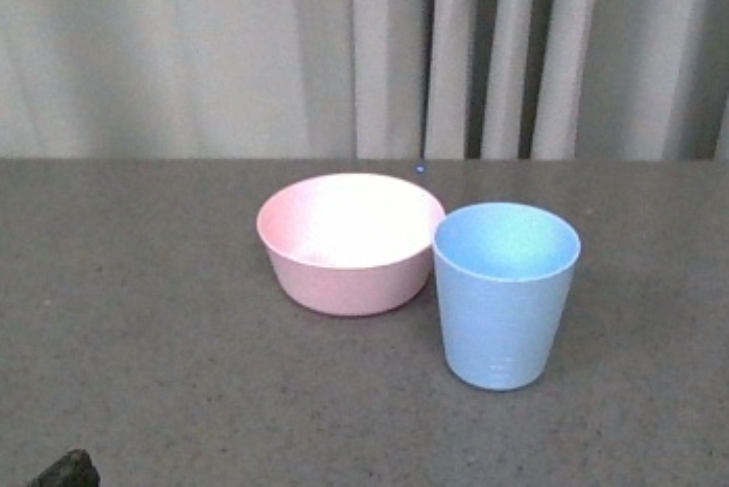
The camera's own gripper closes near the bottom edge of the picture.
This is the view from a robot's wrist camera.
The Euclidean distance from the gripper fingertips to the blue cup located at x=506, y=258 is 39 centimeters.
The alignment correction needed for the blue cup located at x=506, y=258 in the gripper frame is 7 centimeters to the right and 16 centimeters down.
